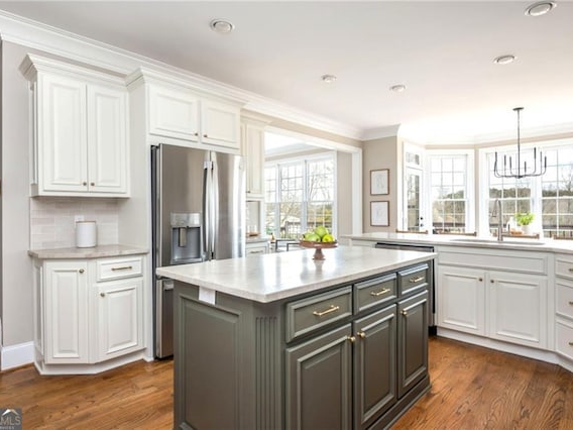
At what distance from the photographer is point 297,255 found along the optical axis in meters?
2.43

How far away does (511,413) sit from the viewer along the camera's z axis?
217 cm

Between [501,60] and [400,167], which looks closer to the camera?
[501,60]

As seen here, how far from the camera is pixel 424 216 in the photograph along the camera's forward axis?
681cm

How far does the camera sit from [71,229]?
3.04 meters

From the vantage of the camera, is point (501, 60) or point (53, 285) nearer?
point (53, 285)

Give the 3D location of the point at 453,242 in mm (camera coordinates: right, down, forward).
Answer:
(1560, 259, 3350)

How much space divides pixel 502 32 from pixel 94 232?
12.2ft

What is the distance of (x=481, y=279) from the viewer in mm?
3174

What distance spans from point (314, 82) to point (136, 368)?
3.26 metres

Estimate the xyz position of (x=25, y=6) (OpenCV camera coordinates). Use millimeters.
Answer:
(-1826, -1458, 2452)

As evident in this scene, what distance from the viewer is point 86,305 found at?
2624 millimetres

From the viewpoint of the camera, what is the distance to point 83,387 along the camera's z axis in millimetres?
2448

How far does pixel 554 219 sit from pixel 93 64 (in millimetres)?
6911

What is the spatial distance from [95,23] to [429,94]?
3.59 meters

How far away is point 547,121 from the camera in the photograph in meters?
5.69

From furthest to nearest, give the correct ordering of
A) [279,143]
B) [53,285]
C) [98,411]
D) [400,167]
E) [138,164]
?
[279,143]
[400,167]
[138,164]
[53,285]
[98,411]

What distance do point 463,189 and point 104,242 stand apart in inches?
246

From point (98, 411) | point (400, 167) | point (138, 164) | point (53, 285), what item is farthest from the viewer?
point (400, 167)

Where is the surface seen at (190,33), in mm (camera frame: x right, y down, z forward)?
(-769, -1443, 2815)

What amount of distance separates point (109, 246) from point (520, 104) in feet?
17.1

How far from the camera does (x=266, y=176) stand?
7.95m

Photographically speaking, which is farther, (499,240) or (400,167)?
(400,167)
